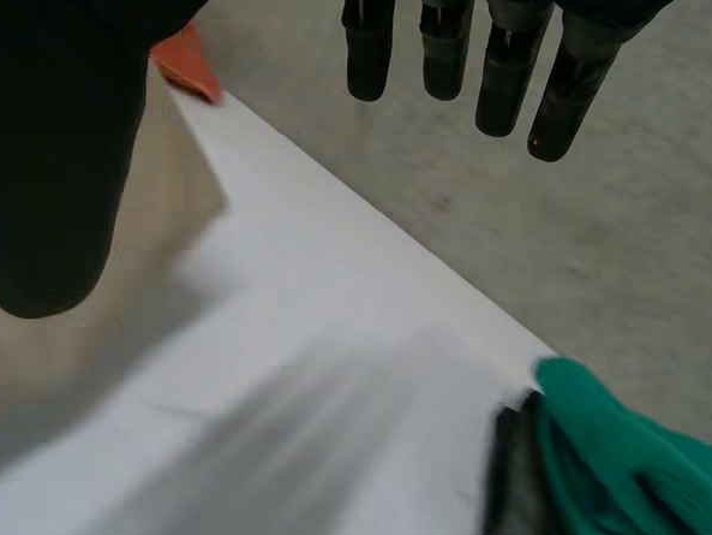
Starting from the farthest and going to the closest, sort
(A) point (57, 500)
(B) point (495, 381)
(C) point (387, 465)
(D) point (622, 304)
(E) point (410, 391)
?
(D) point (622, 304), (B) point (495, 381), (E) point (410, 391), (C) point (387, 465), (A) point (57, 500)

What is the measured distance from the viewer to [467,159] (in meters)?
0.674

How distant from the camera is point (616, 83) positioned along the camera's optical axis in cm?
57.7

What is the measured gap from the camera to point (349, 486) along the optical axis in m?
0.306

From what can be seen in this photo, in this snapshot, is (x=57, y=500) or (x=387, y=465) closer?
(x=57, y=500)

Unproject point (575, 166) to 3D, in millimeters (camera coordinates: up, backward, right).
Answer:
(132, -619, 287)

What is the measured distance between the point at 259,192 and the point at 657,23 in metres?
0.503

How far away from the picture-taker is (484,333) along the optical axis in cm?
60.4

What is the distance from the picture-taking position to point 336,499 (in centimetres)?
29.4

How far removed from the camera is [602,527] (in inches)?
11.34

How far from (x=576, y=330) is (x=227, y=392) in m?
0.535

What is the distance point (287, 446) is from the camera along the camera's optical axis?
30.5 cm

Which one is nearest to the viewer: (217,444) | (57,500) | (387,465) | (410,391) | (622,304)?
(57,500)

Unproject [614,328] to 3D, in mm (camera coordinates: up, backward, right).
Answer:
(-84, -649, 353)

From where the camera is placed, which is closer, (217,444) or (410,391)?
(217,444)

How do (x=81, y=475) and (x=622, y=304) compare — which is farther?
(x=622, y=304)

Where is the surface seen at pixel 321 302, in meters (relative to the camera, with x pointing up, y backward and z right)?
(-0.033, -0.451, -0.033)

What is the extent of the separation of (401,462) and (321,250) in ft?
0.839

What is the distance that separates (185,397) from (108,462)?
0.060m

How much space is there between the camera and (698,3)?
0.528 metres

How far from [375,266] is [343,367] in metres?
0.204

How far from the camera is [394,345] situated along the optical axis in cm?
46.2

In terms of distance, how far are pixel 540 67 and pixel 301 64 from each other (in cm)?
35.7
